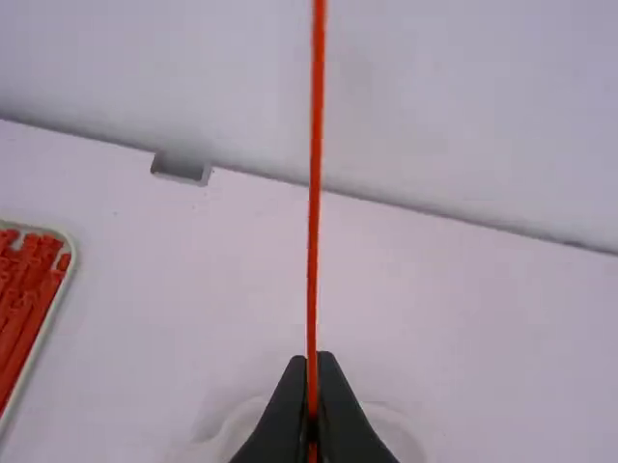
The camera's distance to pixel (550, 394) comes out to 42.1 cm.
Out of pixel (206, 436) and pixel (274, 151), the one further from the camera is pixel (274, 151).
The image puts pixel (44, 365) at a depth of 31.8 cm.
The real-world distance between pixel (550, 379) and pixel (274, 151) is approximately 41.5 cm.
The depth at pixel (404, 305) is 42.6 cm.
